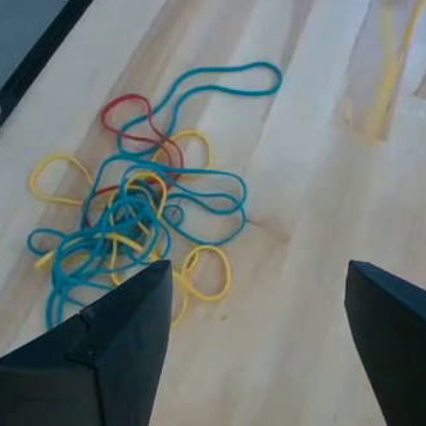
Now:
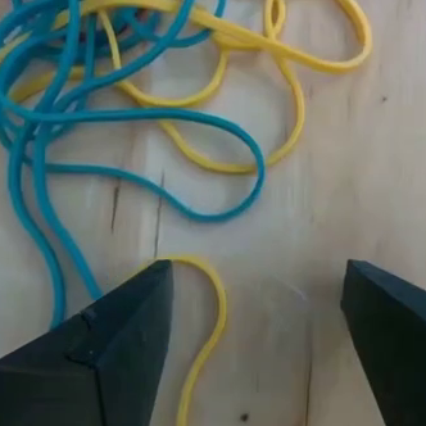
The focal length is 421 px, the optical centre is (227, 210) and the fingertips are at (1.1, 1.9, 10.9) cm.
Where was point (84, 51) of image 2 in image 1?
[102, 252]
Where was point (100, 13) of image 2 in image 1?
[114, 240]
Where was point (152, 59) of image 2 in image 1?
[126, 270]
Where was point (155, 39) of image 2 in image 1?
[134, 259]
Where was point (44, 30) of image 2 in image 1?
[89, 238]
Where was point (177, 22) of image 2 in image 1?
[143, 255]
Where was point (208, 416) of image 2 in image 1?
out of view
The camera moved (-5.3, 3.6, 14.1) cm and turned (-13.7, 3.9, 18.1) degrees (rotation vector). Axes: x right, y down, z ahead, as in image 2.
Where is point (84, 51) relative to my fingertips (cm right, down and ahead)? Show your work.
In image 1: (102, 252)
Lens distortion: small
Corrected for the turn = (102, 252) rotated by (13.7, -3.9, -18.1) degrees = (75, 194)
Parallax in y = 194 - 51 = 143 px
Pixels from centre = 194 - 210 = -16 px
Depth = (focal length * move down - pixels from centre * move ahead) / parallax = (421 * 3.6 - (-16) * 14.1) / 143 = (1515.6 - (-225.6)) / 143 = 1741.2 / 143 = 12.2 cm
Right of the camera = (x - centre x) * depth / focal length = (84 - 227) * 12.2 / 421 = -4.1 cm
Down from the camera = (y - centre y) * depth / focal length = (51 - 210) * 12.2 / 421 = -4.6 cm
From the fingertips = (right, down, depth) - fingertips = (-4.1, -4.6, 12.2) - (1.1, 1.9, 10.9) = (-5.2, -6.5, 1.3) cm
Between the fingers? no
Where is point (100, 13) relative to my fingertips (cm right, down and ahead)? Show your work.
In image 1: (114, 240)
Lens distortion: small
Corrected for the turn = (114, 240) rotated by (13.7, -3.9, -18.1) degrees = (82, 179)
Parallax in y = 179 - 13 = 166 px
Pixels from centre = 179 - 210 = -31 px
Depth = (focal length * move down - pixels from centre * move ahead) / parallax = (421 * 3.6 - (-31) * 14.1) / 166 = (1515.6 - (-437.1)) / 166 = 1952.7 / 166 = 11.8 cm
Right of the camera = (x - centre x) * depth / focal length = (100 - 227) * 11.8 / 421 = -3.6 cm
Down from the camera = (y - centre y) * depth / focal length = (13 - 210) * 11.8 / 421 = -5.5 cm
From the fingertips = (right, down, depth) - fingertips = (-3.6, -5.5, 11.8) - (1.1, 1.9, 10.9) = (-4.7, -7.4, 0.9) cm
Between the fingers? no
